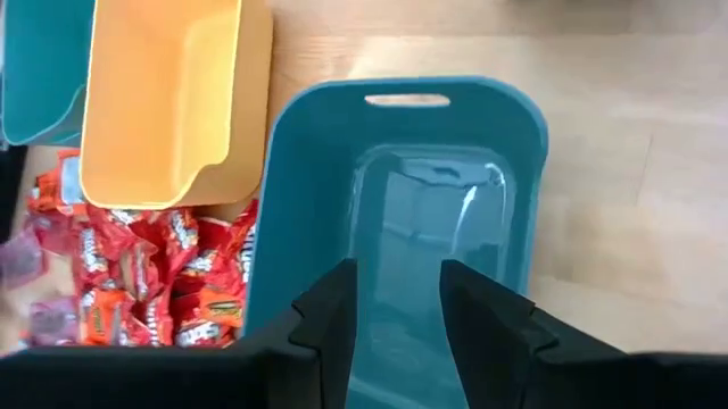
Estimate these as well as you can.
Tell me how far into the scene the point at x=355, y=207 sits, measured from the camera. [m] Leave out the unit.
0.268
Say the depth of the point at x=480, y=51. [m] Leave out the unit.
0.241
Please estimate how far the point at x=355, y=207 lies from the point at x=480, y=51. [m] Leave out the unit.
0.134
